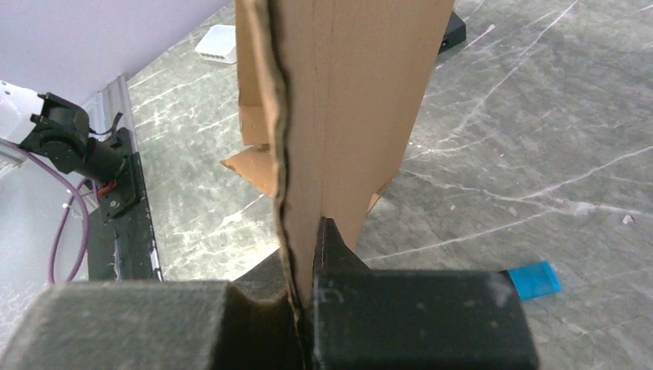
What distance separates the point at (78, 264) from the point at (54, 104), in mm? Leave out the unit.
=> 241
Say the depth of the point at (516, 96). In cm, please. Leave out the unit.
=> 36.8
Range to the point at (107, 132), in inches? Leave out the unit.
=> 25.1
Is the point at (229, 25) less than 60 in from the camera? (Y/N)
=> Y.
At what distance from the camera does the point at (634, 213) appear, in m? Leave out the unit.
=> 0.279
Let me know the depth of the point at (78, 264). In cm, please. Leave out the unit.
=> 51.2
